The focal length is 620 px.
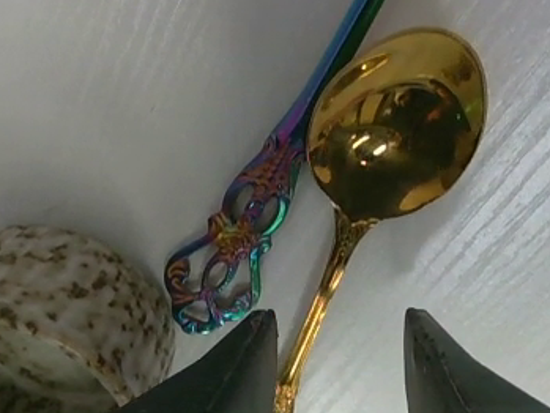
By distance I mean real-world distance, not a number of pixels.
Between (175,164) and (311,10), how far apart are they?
4.9cm

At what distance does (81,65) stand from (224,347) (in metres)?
0.071

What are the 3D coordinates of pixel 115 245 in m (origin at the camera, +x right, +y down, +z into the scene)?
(-0.041, 0.010, 0.164)

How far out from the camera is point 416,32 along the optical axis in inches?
4.85

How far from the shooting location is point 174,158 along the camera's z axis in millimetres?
149

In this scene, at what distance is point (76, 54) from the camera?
0.140 metres

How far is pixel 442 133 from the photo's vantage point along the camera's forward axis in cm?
11.9

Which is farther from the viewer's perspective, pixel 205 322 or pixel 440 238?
pixel 205 322

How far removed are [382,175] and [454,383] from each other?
0.161ft

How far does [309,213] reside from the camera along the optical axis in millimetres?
151

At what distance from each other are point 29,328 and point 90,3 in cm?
6.8

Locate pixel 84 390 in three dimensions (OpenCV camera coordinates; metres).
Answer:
(-0.055, 0.054, 0.182)

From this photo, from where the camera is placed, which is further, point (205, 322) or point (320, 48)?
point (205, 322)

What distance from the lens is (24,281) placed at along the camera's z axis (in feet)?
0.459

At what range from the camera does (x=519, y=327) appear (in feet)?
0.516

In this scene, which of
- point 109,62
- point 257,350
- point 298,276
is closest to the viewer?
point 257,350

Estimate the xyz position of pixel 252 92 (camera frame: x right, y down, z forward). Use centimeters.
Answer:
(-0.5, -2.5, 13.8)

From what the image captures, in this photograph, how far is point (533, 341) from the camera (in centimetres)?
15.9

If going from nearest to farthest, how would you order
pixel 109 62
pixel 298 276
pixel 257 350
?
pixel 257 350 → pixel 109 62 → pixel 298 276

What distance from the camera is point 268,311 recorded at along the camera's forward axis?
156 millimetres

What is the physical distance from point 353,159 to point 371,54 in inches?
0.84

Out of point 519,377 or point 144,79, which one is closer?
point 144,79
